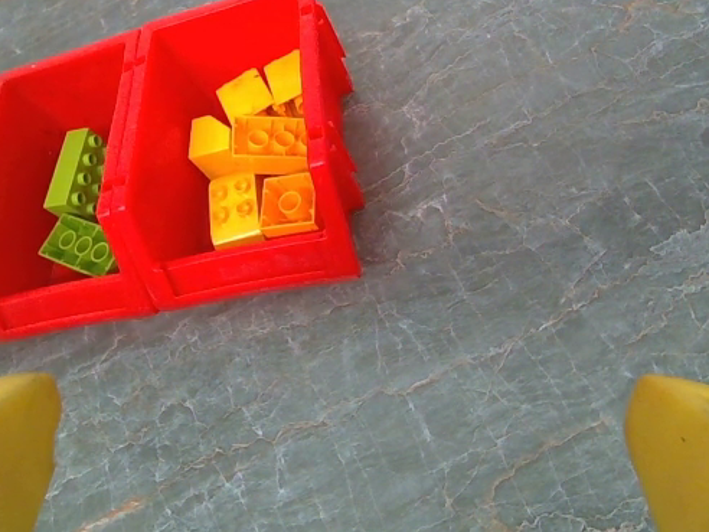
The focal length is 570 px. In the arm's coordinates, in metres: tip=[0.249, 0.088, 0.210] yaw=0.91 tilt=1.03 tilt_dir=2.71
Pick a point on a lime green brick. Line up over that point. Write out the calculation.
Lime green brick: pixel (72, 193)
Going straight down, the gripper lands at: (497, 475)
Error right in the image ≈ -0.253 m
Error up in the image ≈ 0.173 m
Image right, in the arm's axes = (cos(yaw), sin(yaw)) = (cos(0.91), sin(0.91)) = (0.614, 0.790)
Image up, in the arm's axes = (-sin(yaw), cos(yaw)) = (-0.790, 0.614)
Move = error right * image right + error up * image up = -0.253 * (0.614, 0.790) + 0.173 * (-0.790, 0.614) = (-0.292, -0.094) m
Target = tip + move = (0.249, 0.088) + (-0.292, -0.094) = (-0.043, -0.006) m
Distance to move = sqrt((-0.292)^2 + (-0.094)^2) = 0.307 m
Lined up before the move (within 0.02 m)? 0.307 >= 0.02, so no
